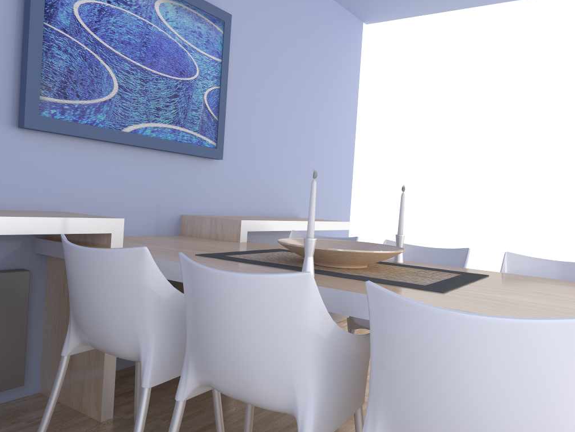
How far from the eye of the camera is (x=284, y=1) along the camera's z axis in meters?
3.69

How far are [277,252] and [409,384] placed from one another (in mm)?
1316

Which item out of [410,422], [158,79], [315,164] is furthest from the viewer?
[315,164]

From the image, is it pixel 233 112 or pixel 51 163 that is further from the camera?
pixel 233 112

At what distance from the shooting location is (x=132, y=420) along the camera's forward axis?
82.6 inches

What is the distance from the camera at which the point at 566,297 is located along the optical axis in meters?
1.53

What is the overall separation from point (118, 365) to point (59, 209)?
912mm

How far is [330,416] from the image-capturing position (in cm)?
127

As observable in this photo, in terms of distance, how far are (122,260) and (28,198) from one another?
1.00 m

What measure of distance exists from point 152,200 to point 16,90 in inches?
34.9

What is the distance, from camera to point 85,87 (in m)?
2.34

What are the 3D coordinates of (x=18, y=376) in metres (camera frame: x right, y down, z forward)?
(-1.16, 0.69, 2.16)

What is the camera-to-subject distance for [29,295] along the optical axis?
7.40 feet

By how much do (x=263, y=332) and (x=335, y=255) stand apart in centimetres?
60

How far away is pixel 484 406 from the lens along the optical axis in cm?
92

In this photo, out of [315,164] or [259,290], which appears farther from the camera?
[315,164]

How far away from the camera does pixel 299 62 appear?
391 centimetres

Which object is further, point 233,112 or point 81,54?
point 233,112

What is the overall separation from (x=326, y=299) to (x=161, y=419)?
3.77 feet

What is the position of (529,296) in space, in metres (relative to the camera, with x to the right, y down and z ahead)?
(0.72, 0.24, 1.49)

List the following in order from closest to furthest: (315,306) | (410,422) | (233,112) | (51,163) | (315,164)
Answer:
(410,422) → (315,306) → (51,163) → (233,112) → (315,164)

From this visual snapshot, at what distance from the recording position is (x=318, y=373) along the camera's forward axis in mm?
1219

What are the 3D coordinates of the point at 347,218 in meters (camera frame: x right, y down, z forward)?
(0.57, 0.03, 4.76)
